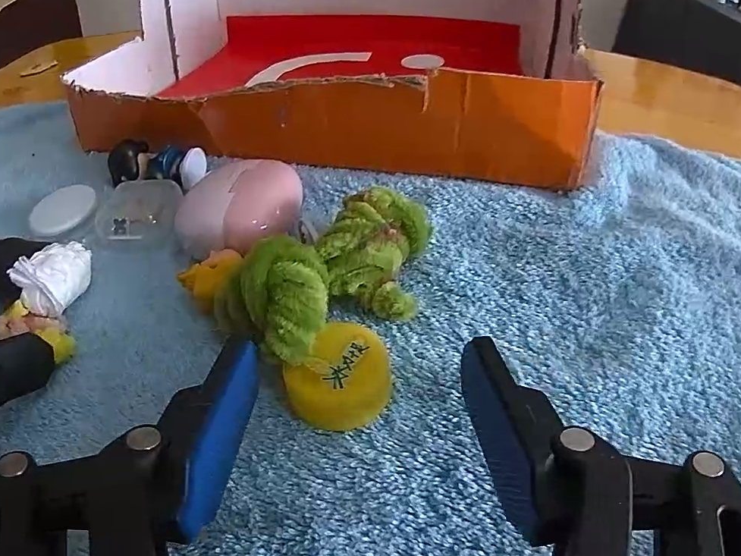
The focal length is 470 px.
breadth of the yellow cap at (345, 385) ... 0.03 m
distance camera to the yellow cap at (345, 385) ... 0.12 m
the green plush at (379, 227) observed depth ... 0.15 m
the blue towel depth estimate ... 0.14 m
